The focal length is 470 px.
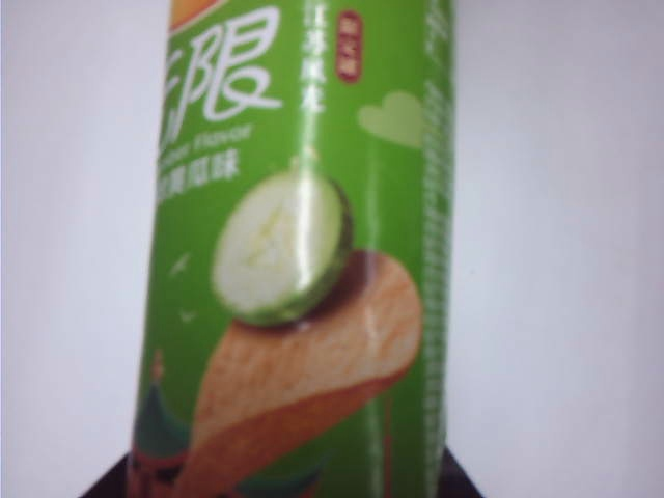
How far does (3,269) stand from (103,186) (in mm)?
79

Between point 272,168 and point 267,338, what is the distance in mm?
26

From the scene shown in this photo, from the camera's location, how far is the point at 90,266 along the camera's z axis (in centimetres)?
29.0

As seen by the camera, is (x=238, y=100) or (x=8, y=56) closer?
(x=238, y=100)

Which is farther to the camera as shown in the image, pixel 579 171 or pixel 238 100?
pixel 579 171

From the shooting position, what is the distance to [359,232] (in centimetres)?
7.2

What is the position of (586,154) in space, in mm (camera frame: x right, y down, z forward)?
(149, -58, 286)

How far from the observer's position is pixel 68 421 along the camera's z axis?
0.910ft

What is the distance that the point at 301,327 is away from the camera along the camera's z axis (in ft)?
0.22

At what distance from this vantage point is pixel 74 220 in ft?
0.96

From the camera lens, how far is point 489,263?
0.28 m

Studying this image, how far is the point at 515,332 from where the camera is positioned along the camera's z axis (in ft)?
0.90

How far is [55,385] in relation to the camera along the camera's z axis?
28.1 centimetres

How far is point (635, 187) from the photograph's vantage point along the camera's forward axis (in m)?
0.28

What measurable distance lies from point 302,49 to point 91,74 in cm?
29.2

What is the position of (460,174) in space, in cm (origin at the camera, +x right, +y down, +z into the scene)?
(7.3, -4.6, 28.8)

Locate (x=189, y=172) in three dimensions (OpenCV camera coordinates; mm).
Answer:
(-25, -13, 77)

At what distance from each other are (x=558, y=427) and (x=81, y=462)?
0.898 feet

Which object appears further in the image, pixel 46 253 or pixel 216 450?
pixel 46 253

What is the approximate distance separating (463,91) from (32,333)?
30.2cm
